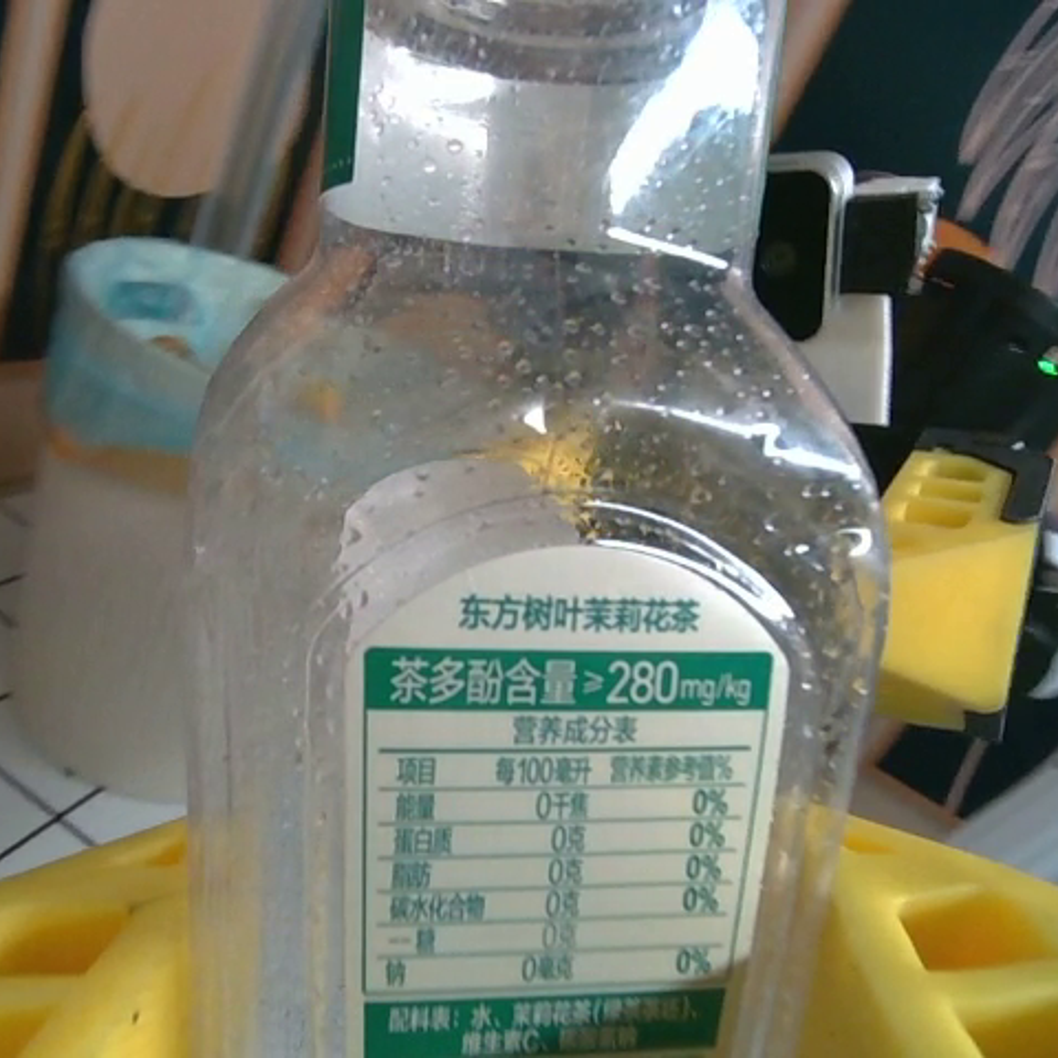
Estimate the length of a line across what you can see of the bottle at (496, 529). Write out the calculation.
Real size: about 5.1 cm
Edges: (195, 529), (880, 529)
Size in the image = 880 - 195 = 685 px
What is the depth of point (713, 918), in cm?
6.4
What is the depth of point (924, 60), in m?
0.64
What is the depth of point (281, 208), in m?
0.88
